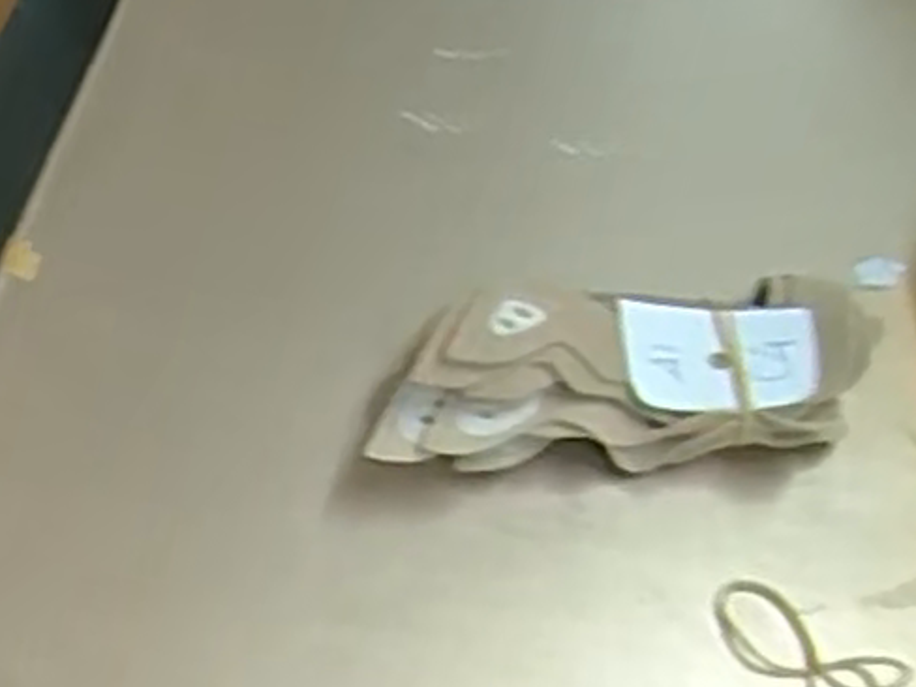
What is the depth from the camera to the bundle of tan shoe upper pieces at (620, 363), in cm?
39.1
